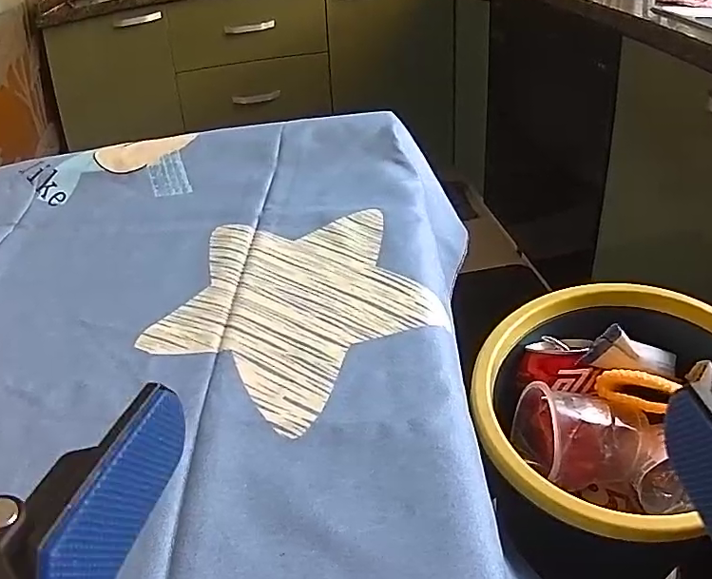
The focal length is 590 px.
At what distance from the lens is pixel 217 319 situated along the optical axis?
1.261 feet

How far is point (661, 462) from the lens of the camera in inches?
13.56

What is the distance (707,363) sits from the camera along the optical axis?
383 mm

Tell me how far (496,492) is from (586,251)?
3.089 feet

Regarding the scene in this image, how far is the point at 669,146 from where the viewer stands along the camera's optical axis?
80.5cm

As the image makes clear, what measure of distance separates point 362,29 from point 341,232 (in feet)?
4.451

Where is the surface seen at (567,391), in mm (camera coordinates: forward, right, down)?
(386, 146, 74)

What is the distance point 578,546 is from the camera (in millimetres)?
317

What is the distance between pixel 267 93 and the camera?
66.11 inches

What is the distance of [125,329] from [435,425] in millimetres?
220

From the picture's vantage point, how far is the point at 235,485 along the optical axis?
0.913 ft

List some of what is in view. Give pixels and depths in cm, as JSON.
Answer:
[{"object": "red can", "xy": [548, 367], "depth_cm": 40.3}]

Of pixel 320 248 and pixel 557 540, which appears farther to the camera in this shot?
pixel 320 248

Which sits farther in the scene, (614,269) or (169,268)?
(614,269)

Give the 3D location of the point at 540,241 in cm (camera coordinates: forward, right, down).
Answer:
(140.0, 45.7, -11.5)

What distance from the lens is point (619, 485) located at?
359 millimetres

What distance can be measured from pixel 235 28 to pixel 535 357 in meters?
1.476

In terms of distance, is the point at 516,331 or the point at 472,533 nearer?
the point at 472,533
